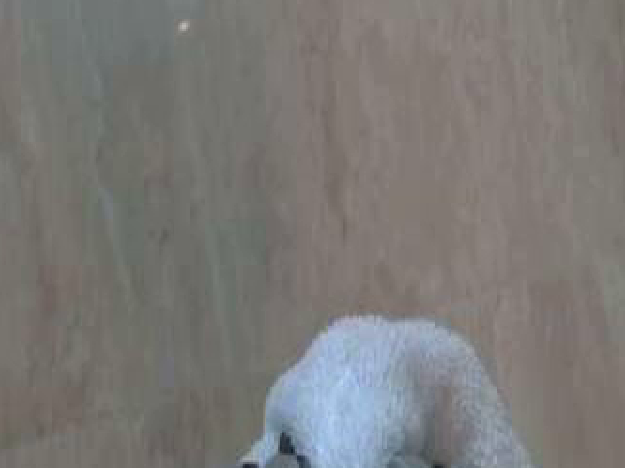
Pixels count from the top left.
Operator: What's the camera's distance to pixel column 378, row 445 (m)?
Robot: 0.177
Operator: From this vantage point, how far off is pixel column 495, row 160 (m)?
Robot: 0.430
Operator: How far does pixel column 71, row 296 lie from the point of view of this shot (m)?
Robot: 0.415
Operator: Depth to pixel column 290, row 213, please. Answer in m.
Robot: 0.419
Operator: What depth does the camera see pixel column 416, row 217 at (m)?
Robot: 0.425
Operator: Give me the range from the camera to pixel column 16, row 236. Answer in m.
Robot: 0.415
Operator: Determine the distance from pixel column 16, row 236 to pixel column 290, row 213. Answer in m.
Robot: 0.184
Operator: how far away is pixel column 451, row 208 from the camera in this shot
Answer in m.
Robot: 0.427
